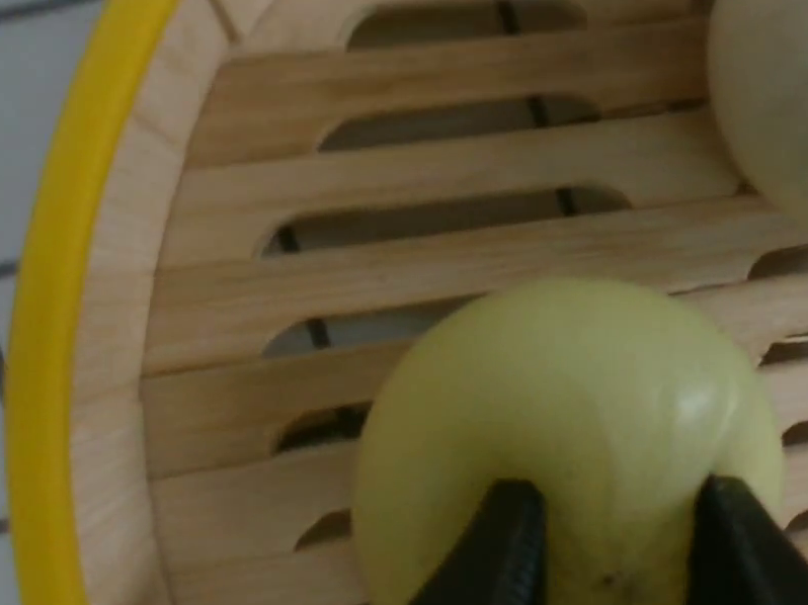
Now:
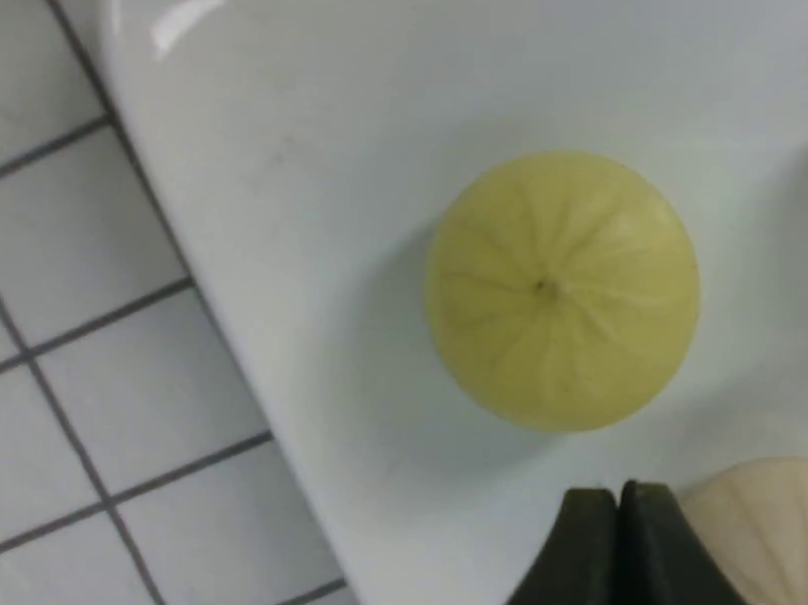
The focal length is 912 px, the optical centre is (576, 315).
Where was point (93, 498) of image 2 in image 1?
out of view
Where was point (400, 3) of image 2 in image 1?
out of view
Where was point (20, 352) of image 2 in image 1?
out of view
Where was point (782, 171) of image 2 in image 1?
out of view
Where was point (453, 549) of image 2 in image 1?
out of view
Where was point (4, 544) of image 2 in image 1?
out of view
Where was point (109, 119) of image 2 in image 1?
out of view
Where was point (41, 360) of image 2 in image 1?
out of view
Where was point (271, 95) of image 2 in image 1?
out of view
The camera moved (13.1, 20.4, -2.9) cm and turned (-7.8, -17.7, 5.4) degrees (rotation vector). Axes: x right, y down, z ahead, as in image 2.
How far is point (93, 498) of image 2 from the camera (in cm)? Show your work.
Same point in image 1: out of view, so can't triangulate
Depth: about 23.0 cm
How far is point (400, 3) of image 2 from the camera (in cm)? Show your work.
Same point in image 1: out of view, so can't triangulate
Depth: about 19.3 cm
